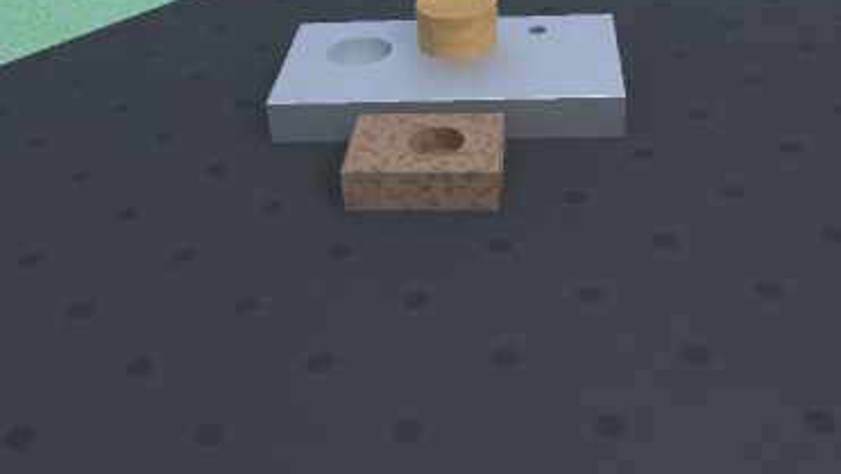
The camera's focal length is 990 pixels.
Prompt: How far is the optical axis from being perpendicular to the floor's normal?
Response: Approx. 36°.

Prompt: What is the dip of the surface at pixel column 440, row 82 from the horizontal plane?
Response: Approx. 0°.

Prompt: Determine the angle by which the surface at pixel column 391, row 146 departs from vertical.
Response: Approx. 90°.

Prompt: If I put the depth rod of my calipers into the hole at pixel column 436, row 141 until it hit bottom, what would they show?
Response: Approx. 0.010 metres.

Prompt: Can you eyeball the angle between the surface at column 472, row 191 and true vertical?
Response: Approx. 0°.

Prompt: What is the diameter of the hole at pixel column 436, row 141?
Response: Approx. 0.023 metres.

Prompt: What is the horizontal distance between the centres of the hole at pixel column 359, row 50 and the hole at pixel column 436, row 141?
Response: Approx. 0.091 metres.

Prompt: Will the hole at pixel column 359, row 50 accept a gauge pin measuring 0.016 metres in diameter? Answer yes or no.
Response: Yes.

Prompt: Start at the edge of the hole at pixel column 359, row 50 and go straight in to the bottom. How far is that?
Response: Approx. 0.005 metres.

